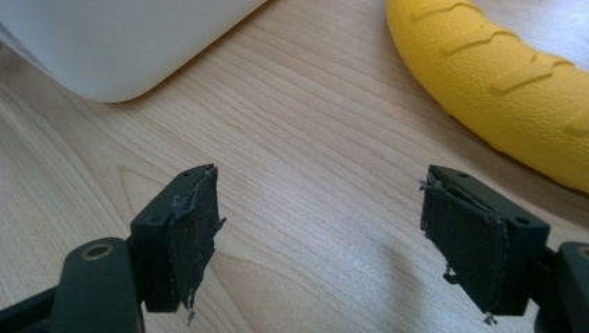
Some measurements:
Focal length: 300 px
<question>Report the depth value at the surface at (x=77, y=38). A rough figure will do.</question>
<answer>14 centimeters</answer>
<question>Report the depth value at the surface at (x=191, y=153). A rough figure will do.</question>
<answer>16 centimeters</answer>
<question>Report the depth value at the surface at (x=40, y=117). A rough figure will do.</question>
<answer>19 centimeters</answer>
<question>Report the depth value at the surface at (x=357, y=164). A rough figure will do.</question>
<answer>15 centimeters</answer>
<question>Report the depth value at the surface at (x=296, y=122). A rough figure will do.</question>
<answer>16 centimeters</answer>
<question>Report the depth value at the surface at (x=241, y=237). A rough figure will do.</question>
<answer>13 centimeters</answer>
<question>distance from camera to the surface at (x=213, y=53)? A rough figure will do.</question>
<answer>21 centimeters</answer>
